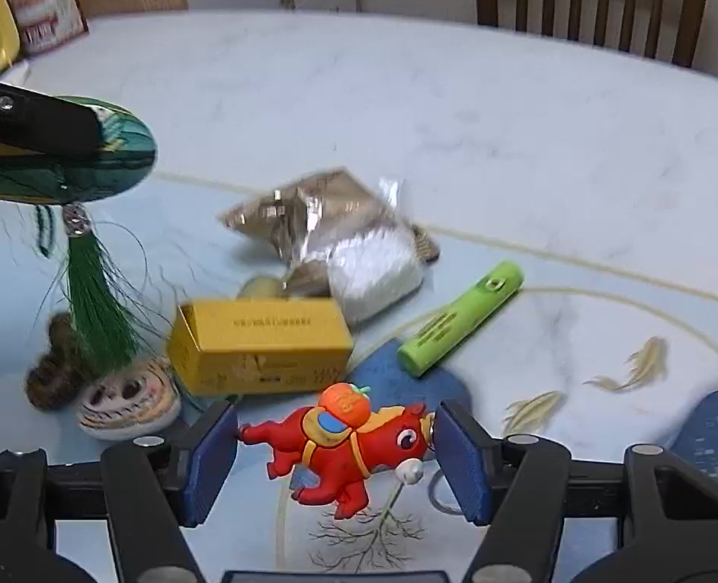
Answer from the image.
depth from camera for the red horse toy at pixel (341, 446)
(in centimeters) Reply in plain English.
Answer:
The red horse toy at pixel (341, 446) has a depth from the camera of 14.2 cm.
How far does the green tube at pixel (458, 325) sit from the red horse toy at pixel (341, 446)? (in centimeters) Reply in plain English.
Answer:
The segment joining the red horse toy at pixel (341, 446) and the green tube at pixel (458, 325) has a length of 14.4 cm.
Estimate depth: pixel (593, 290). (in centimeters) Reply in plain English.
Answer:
Measured from the camera, pixel (593, 290) is 29.8 cm away.
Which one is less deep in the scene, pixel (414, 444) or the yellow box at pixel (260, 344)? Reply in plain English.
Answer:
Of the yellow box at pixel (260, 344) and pixel (414, 444), the one nearer the lens is pixel (414, 444).
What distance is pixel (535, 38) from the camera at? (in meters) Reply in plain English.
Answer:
In this image, the depth of pixel (535, 38) is roughly 0.508 m.
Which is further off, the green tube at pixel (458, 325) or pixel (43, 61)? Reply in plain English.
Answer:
Between the green tube at pixel (458, 325) and pixel (43, 61), the one lying at greater depth is pixel (43, 61).
